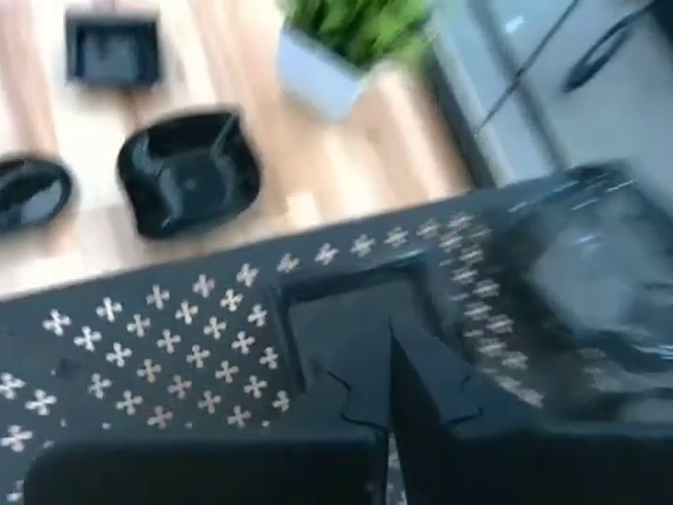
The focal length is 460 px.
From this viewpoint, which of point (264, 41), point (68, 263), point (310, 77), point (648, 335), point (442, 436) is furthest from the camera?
point (264, 41)

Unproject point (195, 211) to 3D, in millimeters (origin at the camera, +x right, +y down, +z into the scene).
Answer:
(-90, -27, 295)

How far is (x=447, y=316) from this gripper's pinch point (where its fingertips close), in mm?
81

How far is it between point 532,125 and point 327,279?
160.3 cm

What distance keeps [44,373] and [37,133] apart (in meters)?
0.229

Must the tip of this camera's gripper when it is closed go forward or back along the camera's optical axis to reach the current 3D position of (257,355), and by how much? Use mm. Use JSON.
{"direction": "forward", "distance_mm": 51}

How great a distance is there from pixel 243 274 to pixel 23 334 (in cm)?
7.1

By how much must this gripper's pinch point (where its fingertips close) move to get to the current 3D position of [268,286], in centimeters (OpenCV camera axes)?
(-3.8, -0.7, 6.0)

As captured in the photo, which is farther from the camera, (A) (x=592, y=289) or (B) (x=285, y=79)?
(B) (x=285, y=79)

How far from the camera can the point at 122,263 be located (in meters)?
0.292

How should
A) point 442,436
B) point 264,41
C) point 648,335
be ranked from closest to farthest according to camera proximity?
1. point 442,436
2. point 648,335
3. point 264,41

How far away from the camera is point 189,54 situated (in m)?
0.356

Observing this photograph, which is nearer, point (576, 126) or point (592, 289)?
point (592, 289)

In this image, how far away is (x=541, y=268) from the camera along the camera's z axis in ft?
0.616

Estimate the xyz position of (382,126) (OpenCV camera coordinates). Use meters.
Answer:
(0.038, -0.104, 0.379)

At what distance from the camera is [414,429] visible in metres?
0.080

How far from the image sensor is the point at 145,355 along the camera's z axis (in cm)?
15.0

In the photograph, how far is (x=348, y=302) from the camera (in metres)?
0.172

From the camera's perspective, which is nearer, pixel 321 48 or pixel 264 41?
pixel 321 48

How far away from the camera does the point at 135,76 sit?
33.0cm

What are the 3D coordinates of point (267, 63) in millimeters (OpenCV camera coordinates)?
(-56, -153, 371)

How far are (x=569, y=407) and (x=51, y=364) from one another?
19.4 cm

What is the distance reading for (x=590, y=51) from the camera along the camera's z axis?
1641 millimetres

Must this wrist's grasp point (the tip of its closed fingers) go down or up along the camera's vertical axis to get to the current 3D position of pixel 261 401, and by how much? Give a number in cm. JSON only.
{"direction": "down", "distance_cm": 3.1}

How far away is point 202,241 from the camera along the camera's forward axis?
309mm

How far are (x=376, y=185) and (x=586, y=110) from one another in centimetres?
163.2

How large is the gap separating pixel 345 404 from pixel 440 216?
0.149m
